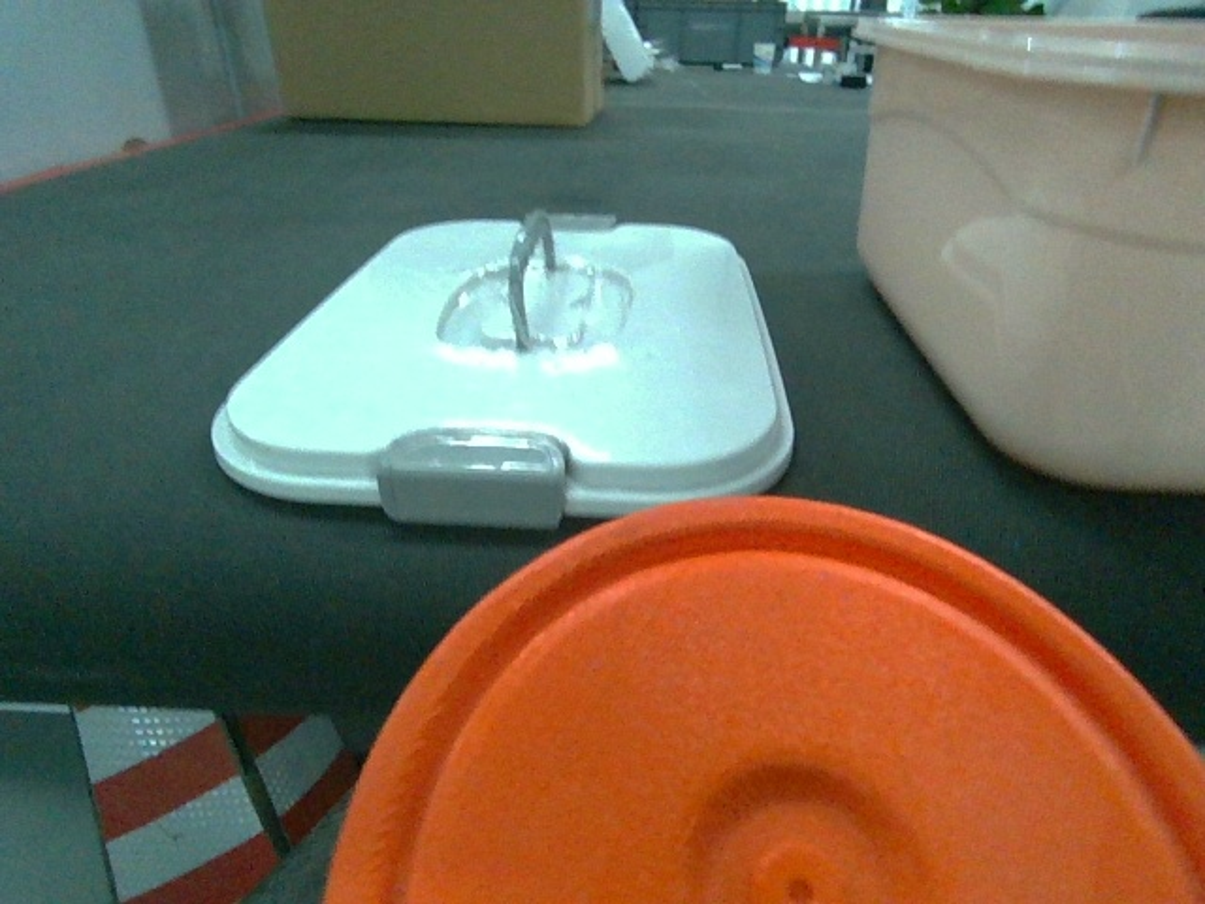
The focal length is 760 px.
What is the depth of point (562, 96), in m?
1.10
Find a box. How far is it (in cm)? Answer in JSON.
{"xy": [1030, 230], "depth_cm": 25.2}
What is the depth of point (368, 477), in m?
0.28
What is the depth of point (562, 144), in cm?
97.1
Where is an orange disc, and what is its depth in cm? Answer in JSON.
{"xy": [759, 701], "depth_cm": 7.6}
